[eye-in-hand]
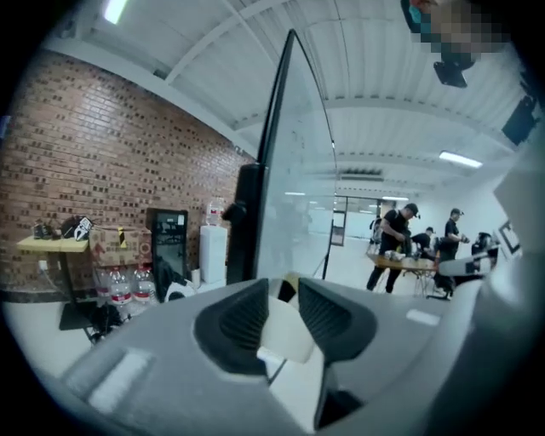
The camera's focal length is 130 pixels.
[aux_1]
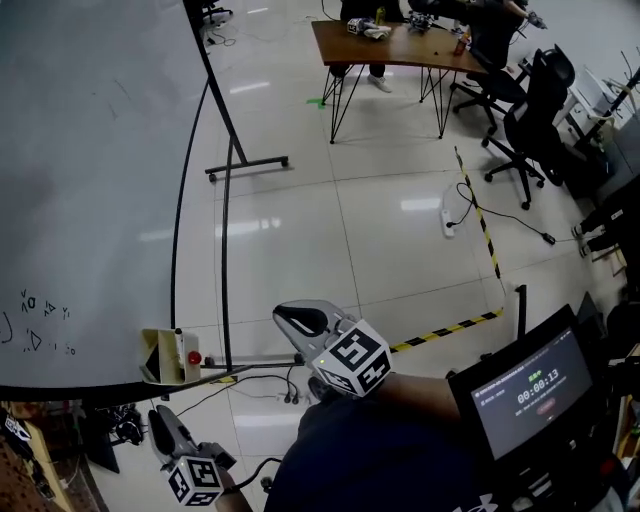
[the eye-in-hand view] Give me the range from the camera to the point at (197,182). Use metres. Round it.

1.6 meters.

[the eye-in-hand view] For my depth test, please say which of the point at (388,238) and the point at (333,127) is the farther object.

The point at (333,127).

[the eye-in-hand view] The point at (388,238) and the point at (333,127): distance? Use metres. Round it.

1.9 meters.

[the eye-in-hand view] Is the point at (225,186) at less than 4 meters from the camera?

Yes.

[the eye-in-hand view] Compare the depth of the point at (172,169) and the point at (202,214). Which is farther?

The point at (202,214).

